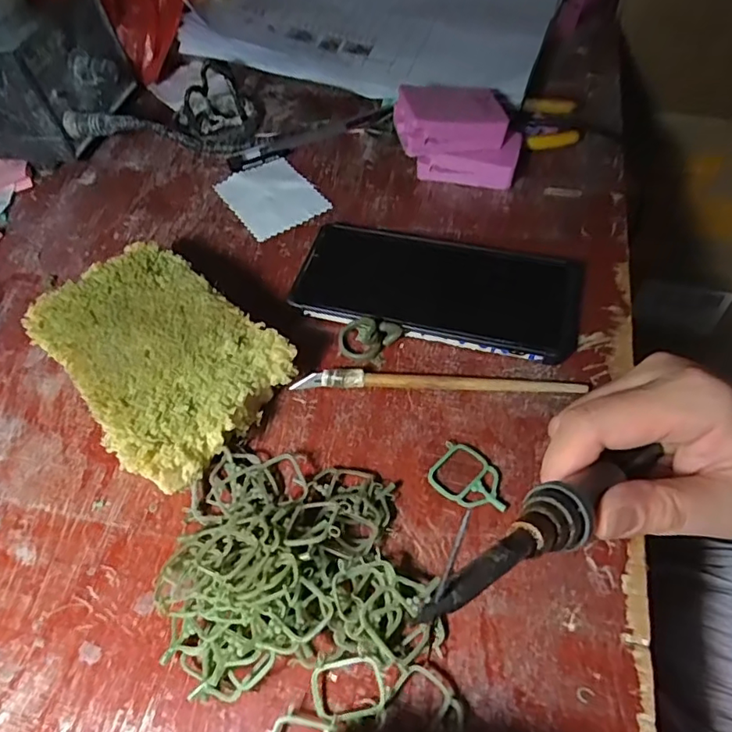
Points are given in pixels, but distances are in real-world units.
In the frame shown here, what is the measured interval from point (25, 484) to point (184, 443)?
100 mm

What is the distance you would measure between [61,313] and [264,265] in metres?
0.13

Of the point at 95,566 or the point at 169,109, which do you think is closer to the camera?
the point at 95,566

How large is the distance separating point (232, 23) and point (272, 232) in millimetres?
238

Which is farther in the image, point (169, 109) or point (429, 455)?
point (169, 109)

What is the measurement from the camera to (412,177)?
42.0 centimetres

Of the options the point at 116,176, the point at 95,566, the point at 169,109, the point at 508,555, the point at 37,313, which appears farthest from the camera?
the point at 169,109

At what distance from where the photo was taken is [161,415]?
256 mm

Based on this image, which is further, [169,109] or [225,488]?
[169,109]

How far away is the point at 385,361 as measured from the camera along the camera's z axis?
1.030ft

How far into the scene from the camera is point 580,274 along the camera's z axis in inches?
13.46

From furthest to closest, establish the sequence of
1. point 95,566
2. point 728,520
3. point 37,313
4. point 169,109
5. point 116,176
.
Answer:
1. point 169,109
2. point 116,176
3. point 37,313
4. point 95,566
5. point 728,520

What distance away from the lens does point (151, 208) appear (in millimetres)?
411

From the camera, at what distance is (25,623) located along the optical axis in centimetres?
23.5

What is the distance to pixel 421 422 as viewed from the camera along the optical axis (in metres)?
0.29

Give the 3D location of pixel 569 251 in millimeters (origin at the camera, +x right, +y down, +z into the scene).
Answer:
(131, -73, 362)

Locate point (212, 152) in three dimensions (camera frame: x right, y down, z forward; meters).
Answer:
(-0.123, -0.170, 0.442)

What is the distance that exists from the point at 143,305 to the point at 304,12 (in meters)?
0.38

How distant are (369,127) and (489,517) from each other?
1.085ft

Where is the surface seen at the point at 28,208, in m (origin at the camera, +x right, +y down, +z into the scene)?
(-0.257, -0.119, 0.414)

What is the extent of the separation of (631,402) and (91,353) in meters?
0.25

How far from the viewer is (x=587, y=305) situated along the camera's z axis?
0.33 meters

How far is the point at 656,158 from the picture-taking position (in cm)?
61.4
